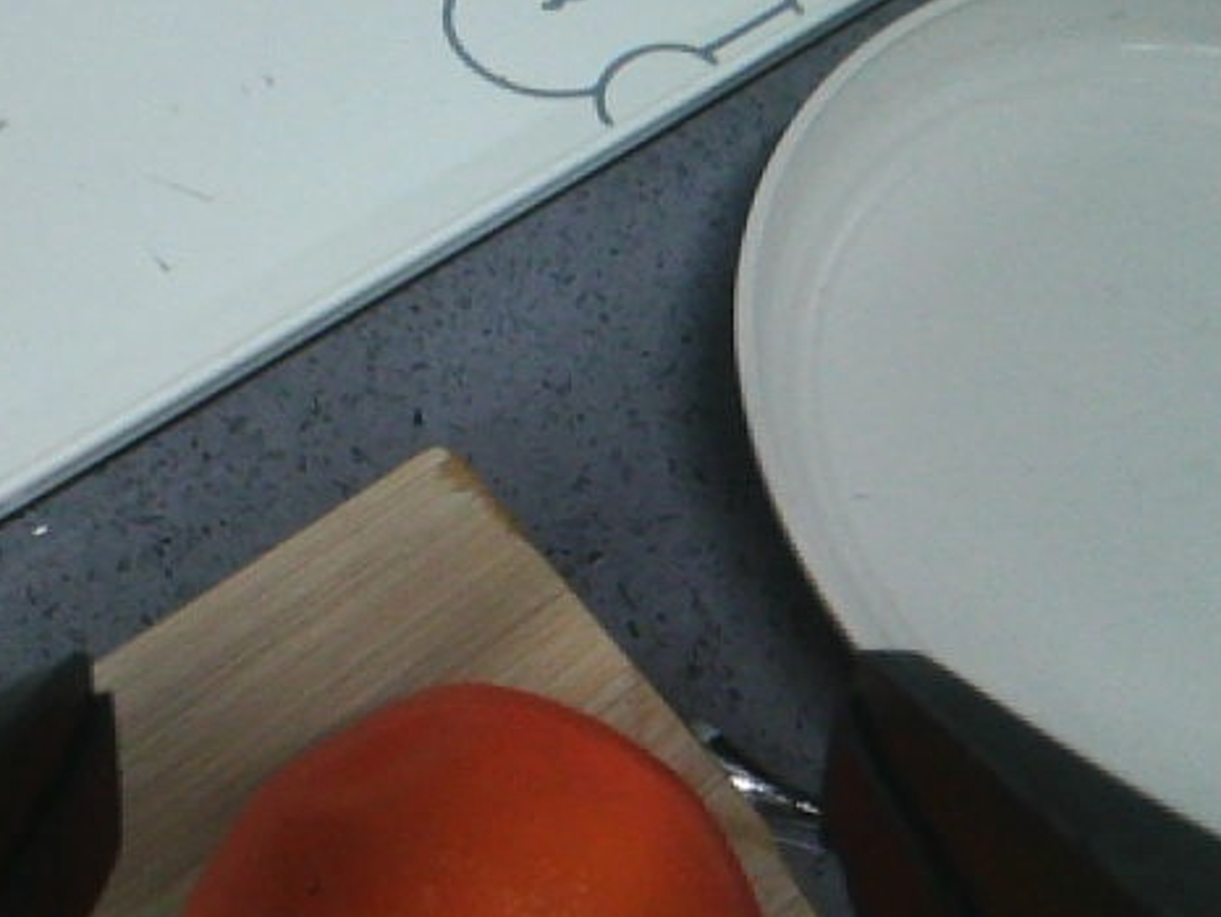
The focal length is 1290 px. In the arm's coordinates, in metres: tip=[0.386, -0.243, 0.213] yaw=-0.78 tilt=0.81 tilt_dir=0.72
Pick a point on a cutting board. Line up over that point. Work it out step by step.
Cutting board: at (415, 588)
Where the gripper would land: (451, 838)
Gap right in the picture ≈ 0.000 m
Gap up in the picture ≈ 0.045 m
Picture right, in the arm's axes = (cos(yaw), sin(yaw)) = (cos(-0.78), sin(-0.78)) = (0.711, -0.703)
Picture up, in the arm's axes = (-sin(yaw), cos(yaw)) = (0.703, 0.711)
Move = gap right · picture right + gap up · picture up = 0.000 · (0.711, -0.703) + 0.045 · (0.703, 0.711) = (0.032, 0.032) m
New position = tip + move = (0.386, -0.243) + (0.032, 0.032) = (0.418, -0.211) m
Length of the move = √(0.032² + 0.032²) = 0.045 m
Lined up before the move (within 0.02 m)? 0.045 ≥ 0.02, so no
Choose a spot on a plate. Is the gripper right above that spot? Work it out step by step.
Plate: at (1023, 328)
Where the gripper would land: (451, 838)
Gap right in the picture ≈ 0.109 m
Gap up in the picture ≈ 0.105 m
Picture right, in the arm's axes = (cos(yaw), sin(yaw)) = (cos(-0.78), sin(-0.78)) = (0.711, -0.703)
Picture up, in the arm's axes = (-sin(yaw), cos(yaw)) = (0.703, 0.711)
Move = gap right · picture right + gap up · picture up = 0.109 · (0.711, -0.703) + 0.105 · (0.703, 0.711) = (0.151, -0.002) m
New position = tip + move = (0.386, -0.243) + (0.151, -0.002) = (0.537, -0.245) m
Length of the move = √(0.151² + (-0.002)²) = 0.151 m
Lined up (within 0.02 m)? 0.151 ≥ 0.02, so no
